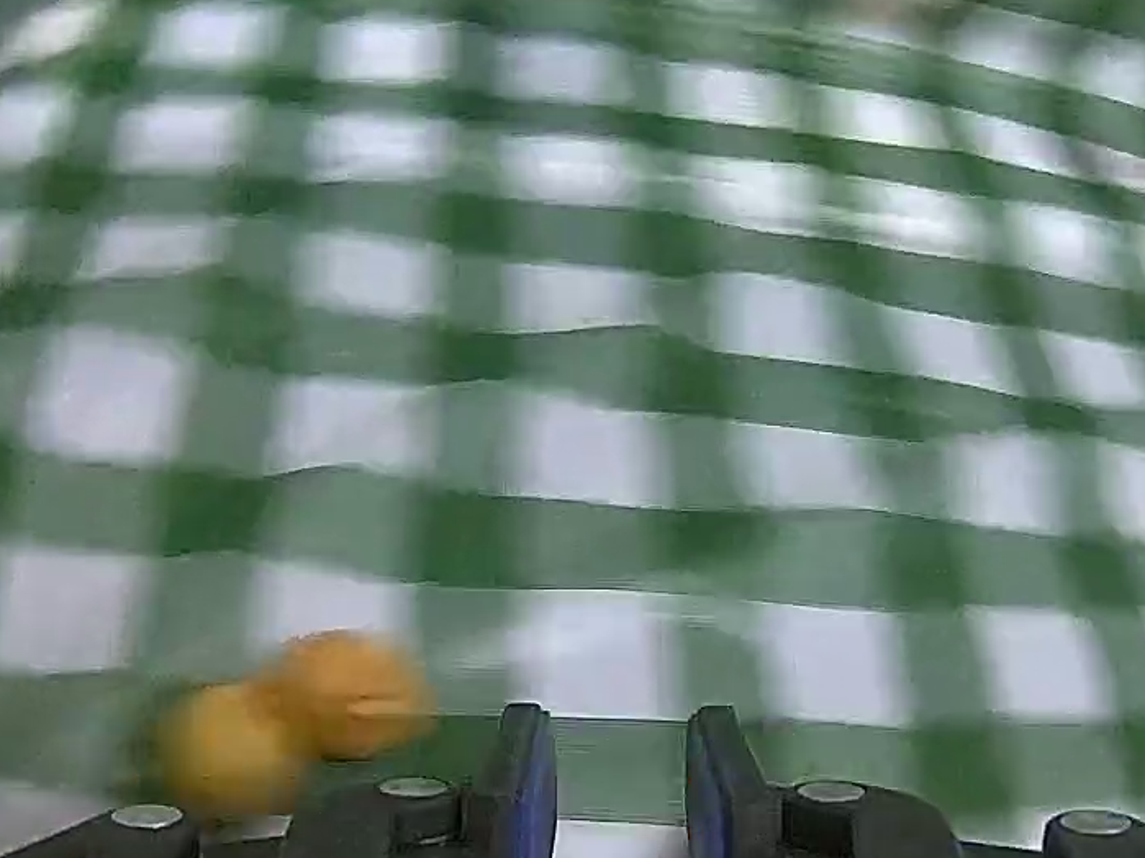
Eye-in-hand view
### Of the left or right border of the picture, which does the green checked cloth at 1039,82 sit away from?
left

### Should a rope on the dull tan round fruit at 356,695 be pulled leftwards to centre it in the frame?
no

